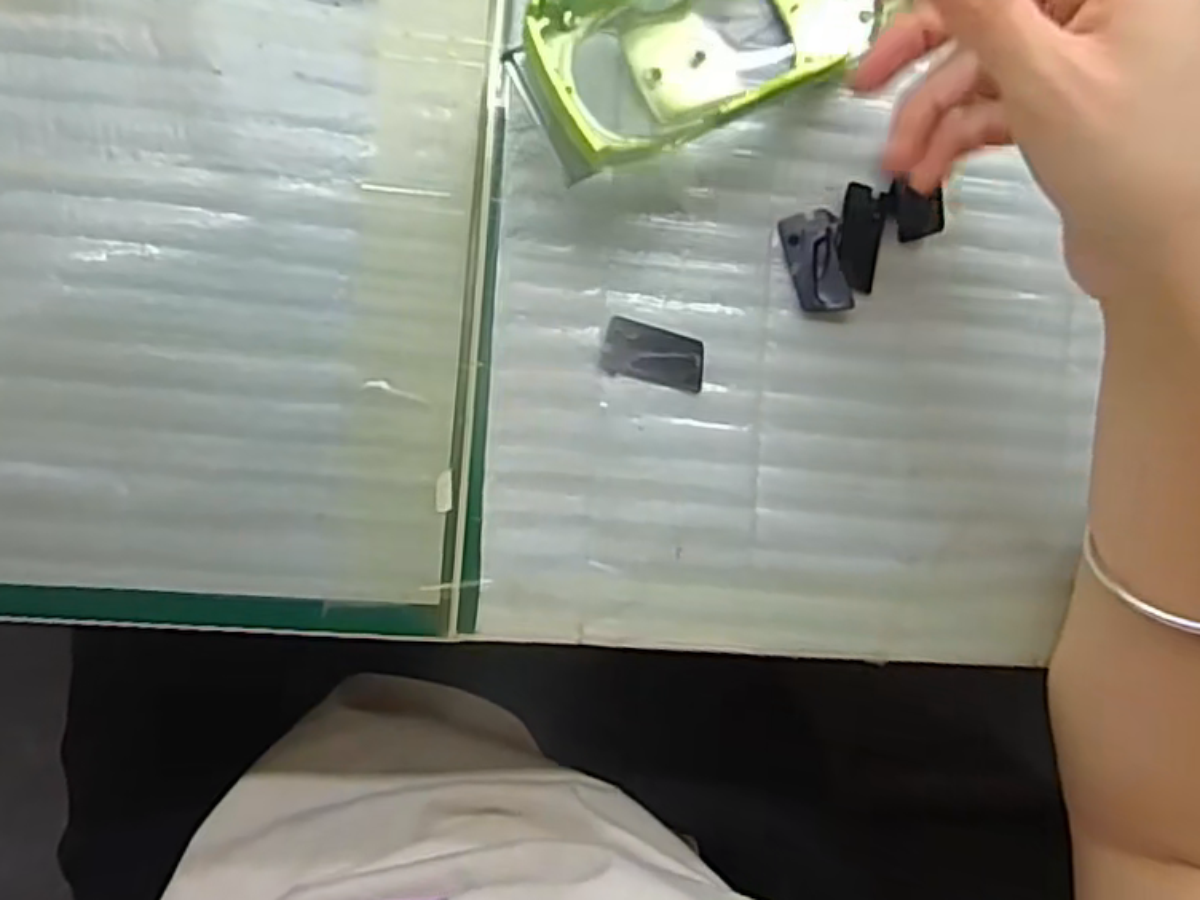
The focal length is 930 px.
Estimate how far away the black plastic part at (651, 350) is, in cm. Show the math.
Endpoints: (601, 342), (704, 366)
Actual span: about 3.4 cm
Span in the image = sqrt((704 - 601)^2 + (366 - 342)^2) = 106 px
Depth = focal length * actual span / span in the image = 930 * 3.4 / 106 = 29.8 cm
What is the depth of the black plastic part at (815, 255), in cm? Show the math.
Endpoints: (805, 212), (826, 314)
Actual span: about 3.4 cm
Span in the image = sqrt((826 - 805)^2 + (314 - 212)^2) = 104 px
Depth = focal length * actual span / span in the image = 930 * 3.4 / 104 = 30.4 cm
